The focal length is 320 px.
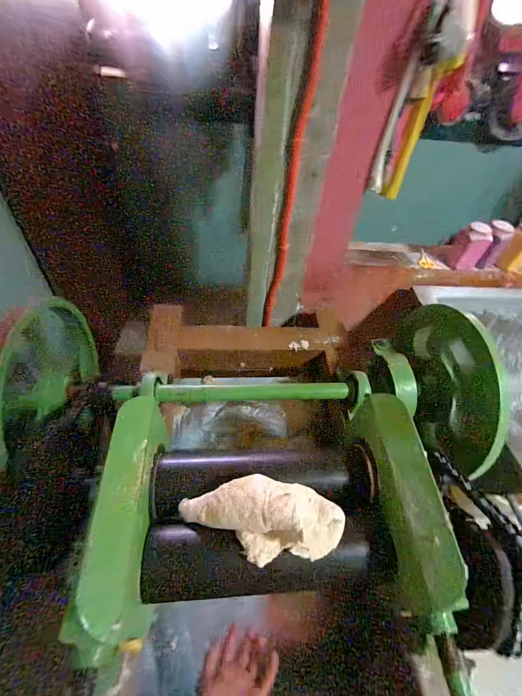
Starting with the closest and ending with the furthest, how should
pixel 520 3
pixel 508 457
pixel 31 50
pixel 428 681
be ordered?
pixel 428 681 < pixel 508 457 < pixel 31 50 < pixel 520 3

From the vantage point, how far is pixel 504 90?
62.61 inches

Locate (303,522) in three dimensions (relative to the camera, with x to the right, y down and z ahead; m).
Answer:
(0.063, 0.260, 0.476)

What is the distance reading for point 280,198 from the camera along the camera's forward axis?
87.5 cm

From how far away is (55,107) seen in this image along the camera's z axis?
1085mm

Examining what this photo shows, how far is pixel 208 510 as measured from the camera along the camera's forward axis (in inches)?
21.34

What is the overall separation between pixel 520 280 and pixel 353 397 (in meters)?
0.87

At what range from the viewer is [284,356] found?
103.0 cm

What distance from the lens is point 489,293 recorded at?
1142 mm

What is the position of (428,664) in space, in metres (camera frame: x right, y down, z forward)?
(0.284, 0.535, 0.542)

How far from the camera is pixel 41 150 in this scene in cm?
104.8

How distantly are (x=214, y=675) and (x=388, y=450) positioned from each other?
45.1 cm

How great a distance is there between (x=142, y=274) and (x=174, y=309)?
0.480 ft

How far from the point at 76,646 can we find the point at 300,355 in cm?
79.1

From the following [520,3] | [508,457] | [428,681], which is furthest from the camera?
[520,3]

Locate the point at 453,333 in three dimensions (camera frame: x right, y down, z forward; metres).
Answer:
(0.477, -0.036, 0.795)

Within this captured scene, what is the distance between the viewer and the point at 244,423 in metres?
1.05

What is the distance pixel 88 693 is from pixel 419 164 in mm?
2410

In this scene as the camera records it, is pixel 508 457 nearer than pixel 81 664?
No

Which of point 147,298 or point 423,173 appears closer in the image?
point 147,298

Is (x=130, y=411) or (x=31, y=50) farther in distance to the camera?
(x=31, y=50)

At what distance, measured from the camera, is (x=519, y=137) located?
1.69 m

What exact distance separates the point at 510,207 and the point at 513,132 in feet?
1.22
